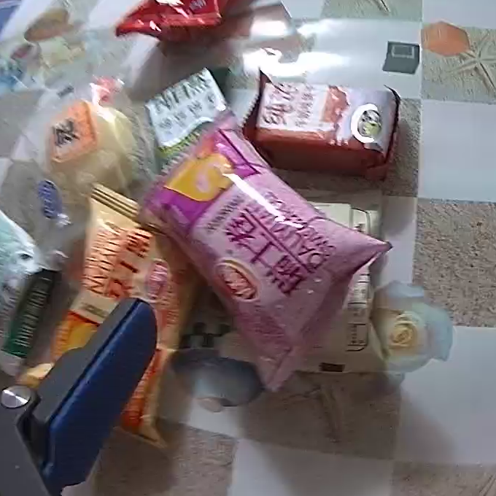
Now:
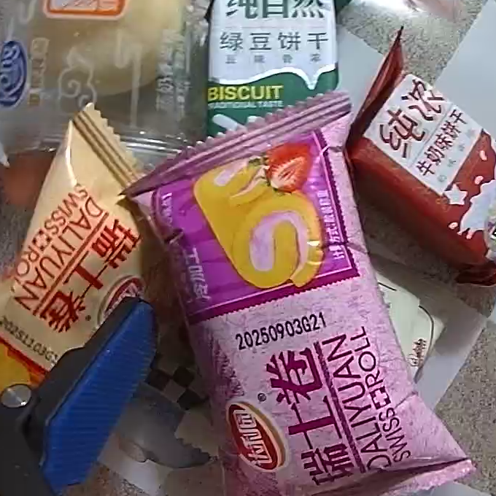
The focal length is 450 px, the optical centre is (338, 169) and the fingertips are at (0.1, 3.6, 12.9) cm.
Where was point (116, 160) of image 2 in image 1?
[123, 206]
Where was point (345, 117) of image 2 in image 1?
[232, 119]
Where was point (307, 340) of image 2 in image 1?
[240, 209]
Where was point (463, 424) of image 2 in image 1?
[444, 278]
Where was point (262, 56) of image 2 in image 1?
[184, 122]
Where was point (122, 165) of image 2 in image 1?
[128, 207]
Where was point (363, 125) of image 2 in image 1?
[253, 122]
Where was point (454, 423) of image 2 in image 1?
[435, 279]
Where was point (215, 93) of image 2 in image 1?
[166, 152]
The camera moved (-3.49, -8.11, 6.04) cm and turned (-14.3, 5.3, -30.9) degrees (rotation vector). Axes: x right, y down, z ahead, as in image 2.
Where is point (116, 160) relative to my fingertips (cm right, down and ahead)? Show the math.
Match in image 1: (123, 206)
Lens distortion: large, but it has little effect on this depth
Corrected for the turn = (123, 206) rotated by (14.3, -5.3, 30.9) degrees = (104, -43)
Disparity in y = -43 − 160 = -203 px
Pixels from centre = -43 − 169 = -212 px
Depth = (focal length × move down − pixels from centre × move ahead) / disparity = (450 × (-8.11) − (-212) × 6.04) / (-203) = (-3649.5 − (-1280.48)) / (-203) = -2369.02 / (-203) = 11.7 cm
Right of the camera ≈ -6.3 cm
Down from the camera ≈ -0.3 cm
Offset = (right, down, depth) − fingertips = (-6.3, -0.3, 11.7) − (0.1, 3.6, 12.9) = (-6.4, -3.9, -1.2) cm
Between the fingers? no
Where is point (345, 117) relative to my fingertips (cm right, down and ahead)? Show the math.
Match in image 1: (232, 119)
Lens distortion: small
Corrected for the turn = (232, 119) rotated by (14.3, -5.3, 30.9) degrees = (256, -63)
Disparity in y = -63 − 117 = -180 px
Pixels from centre = -63 − 169 = -232 px
Depth = (focal length × move down − pixels from centre × move ahead) / disparity = (450 × (-8.11) − (-232) × 6.04) / (-180) = (-3649.5 − (-1401.28)) / (-180) = -2248.22 / (-180) = 12.5 cm
Right of the camera = (x − centre x) × depth / focal length = (345 − 338) × 12.5 / 450 = 0.2 cm
Down from the camera = (y − centre y) × depth / focal length = (117 − 169) × 12.5 / 450 = -1.4 cm
Offset = (right, down, depth) − fingertips = (0.2, -1.4, 12.5) − (0.1, 3.6, 12.9) = (0.1, -5.0, -0.4) cm
Between the fingers? no
